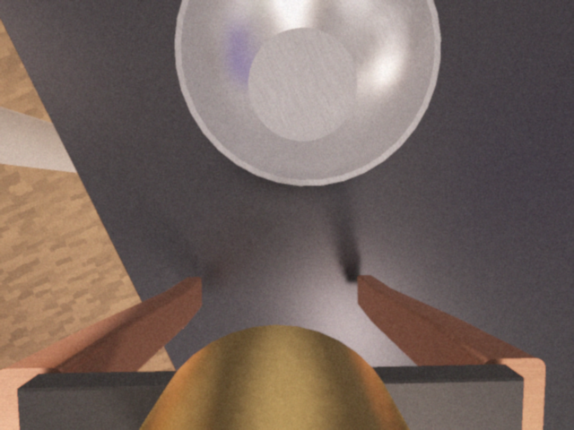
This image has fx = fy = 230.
Compute the depth of the surface at (572, 21) in camera coordinates. I need it in centimetres. Format: JSON
Answer: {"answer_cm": 15.3}
How far are the surface at (570, 209) and the bowl at (308, 81) from each other in centimetres? Format: JSON
Answer: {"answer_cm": 20.4}
Find the distance between the surface at (139, 89) and the surface at (444, 69). I need it in centimetres. Format: JSON
Answer: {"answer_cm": 20.4}
Guess how far the bowl at (308, 81) is from the lens. I need it in centimetres. Format: JSON
Answer: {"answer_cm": 15.0}
